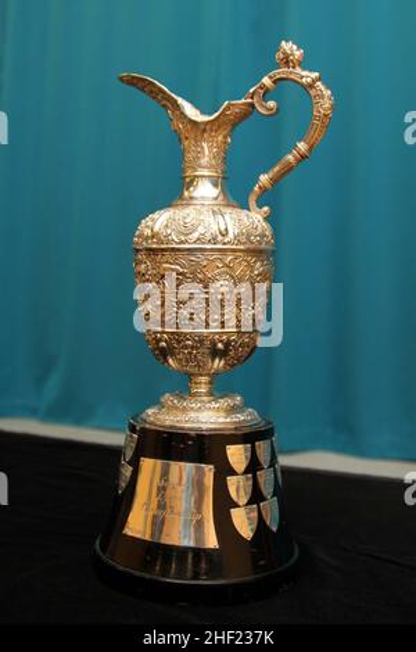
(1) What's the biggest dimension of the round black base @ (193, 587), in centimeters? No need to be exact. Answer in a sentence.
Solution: Physically, the round black base @ (193, 587) is about 19 centimeters in length.
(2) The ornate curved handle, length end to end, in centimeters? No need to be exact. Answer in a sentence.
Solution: The longest measurement of the ornate curved handle is around 17 centimeters.
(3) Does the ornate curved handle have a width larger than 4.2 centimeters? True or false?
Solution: true
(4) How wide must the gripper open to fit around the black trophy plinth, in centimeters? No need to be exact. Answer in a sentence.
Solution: The estimated width of the black trophy plinth is 17 centimeters.
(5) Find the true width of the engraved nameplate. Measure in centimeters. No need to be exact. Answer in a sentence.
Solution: The engraved nameplate is approximately 10 centimeters in width.
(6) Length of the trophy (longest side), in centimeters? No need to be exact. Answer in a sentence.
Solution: End to end, the trophy spans about 55 centimeters.
